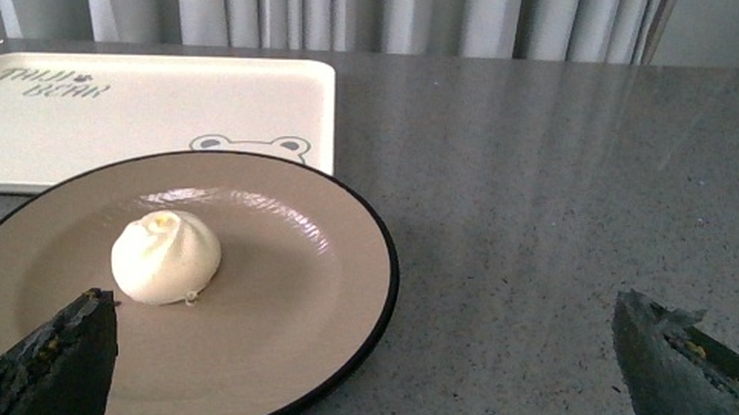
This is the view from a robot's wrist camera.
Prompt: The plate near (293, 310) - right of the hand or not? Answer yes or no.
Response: no

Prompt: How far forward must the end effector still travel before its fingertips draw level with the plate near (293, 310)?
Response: In the gripper's forward direction, the gap from the tips to the plate near (293, 310) measures 15.9cm.

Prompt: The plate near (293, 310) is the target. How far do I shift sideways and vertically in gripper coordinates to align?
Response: In the gripper's own frame, pointing the fingers straight at the plate near (293, 310) calls for a shift of 1.3cm left and 14.8cm down.

